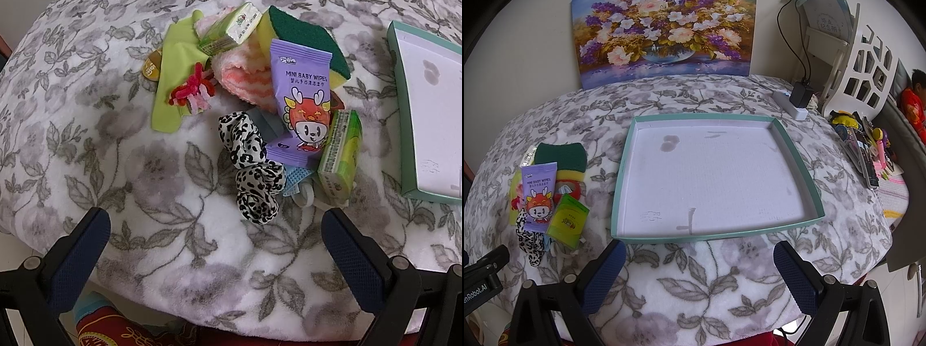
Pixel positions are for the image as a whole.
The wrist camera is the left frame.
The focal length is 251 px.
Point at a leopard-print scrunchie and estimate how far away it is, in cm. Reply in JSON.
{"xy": [252, 168], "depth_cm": 17.9}
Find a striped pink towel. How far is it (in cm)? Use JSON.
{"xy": [244, 70], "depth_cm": 21.4}
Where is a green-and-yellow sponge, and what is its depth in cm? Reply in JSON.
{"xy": [301, 37], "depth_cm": 20.9}
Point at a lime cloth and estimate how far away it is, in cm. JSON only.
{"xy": [175, 70], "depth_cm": 26.8}
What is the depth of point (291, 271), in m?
0.18
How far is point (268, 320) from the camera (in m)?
0.17
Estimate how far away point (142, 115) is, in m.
0.27
